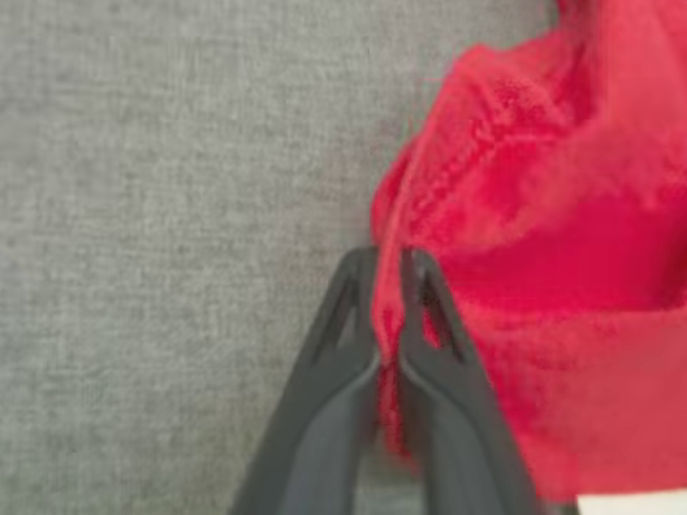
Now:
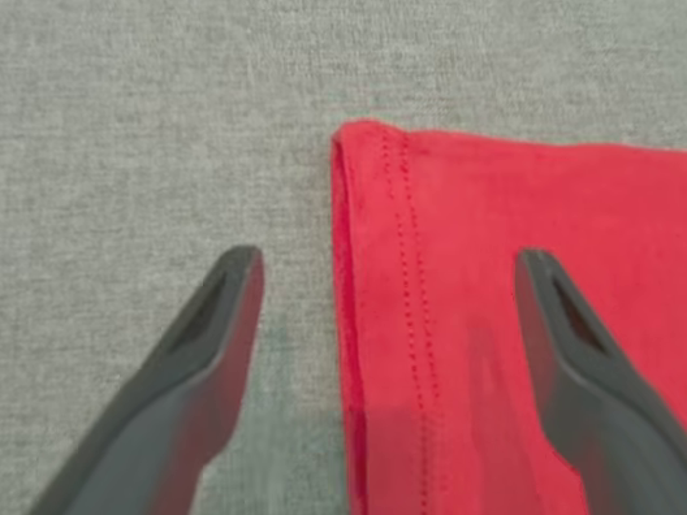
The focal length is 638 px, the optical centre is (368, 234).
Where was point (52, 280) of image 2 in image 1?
out of view
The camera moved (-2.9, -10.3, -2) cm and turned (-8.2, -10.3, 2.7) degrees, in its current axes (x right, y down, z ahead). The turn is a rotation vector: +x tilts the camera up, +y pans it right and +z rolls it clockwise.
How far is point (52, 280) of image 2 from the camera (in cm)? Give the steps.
Same point in image 1: out of view, so can't triangulate
Estimated depth ≈ 14.9 cm
